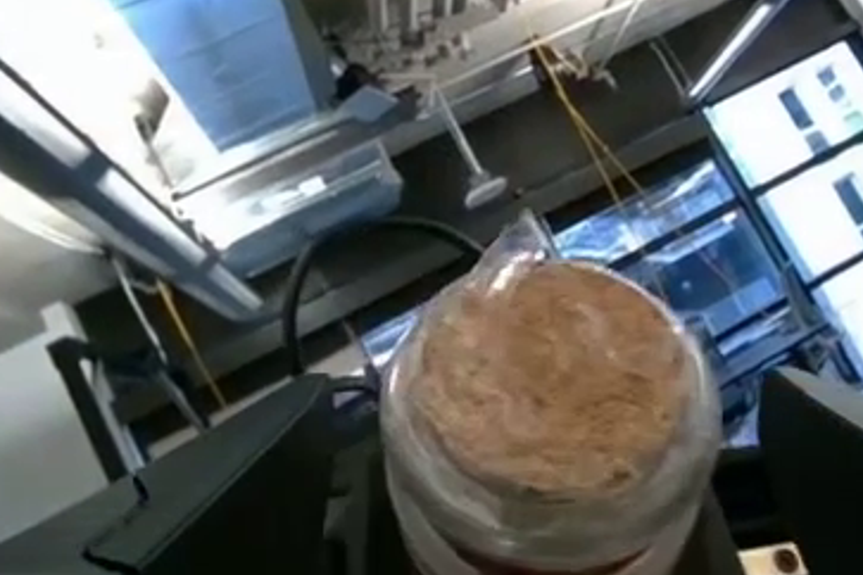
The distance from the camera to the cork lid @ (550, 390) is 9.0 centimeters.
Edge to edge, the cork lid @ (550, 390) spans 3.2 centimeters.
